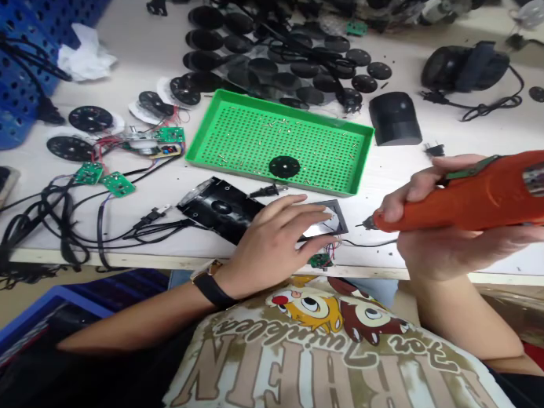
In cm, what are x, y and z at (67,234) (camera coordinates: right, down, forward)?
(-25.8, 5.2, 35.5)

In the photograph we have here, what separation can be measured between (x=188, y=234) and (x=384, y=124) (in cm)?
36.9

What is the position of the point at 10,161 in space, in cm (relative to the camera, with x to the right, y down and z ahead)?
(-34.3, -7.5, 37.6)

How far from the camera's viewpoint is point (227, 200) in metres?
0.356

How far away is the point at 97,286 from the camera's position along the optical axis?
0.744m

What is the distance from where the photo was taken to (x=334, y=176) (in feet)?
1.246

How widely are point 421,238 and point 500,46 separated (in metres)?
0.628

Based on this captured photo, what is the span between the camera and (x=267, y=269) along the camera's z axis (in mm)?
253

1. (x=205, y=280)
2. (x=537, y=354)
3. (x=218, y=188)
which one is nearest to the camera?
(x=205, y=280)

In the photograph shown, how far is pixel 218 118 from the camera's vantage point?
38.7cm

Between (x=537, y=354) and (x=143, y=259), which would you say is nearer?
(x=143, y=259)

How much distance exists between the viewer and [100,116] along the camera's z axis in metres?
0.342

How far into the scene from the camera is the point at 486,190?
4.61 inches

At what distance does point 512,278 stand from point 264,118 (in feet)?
1.724

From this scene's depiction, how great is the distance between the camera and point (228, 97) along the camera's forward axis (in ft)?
1.221

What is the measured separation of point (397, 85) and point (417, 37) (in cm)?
14.8

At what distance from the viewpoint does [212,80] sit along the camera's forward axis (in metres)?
0.405

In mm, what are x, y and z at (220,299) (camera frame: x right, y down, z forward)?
(-50, 128, 265)

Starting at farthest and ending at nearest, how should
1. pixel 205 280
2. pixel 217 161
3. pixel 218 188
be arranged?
pixel 217 161 → pixel 218 188 → pixel 205 280

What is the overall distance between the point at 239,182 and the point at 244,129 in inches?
4.21

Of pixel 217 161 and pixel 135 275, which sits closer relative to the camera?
pixel 217 161

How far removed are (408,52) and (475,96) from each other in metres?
0.169
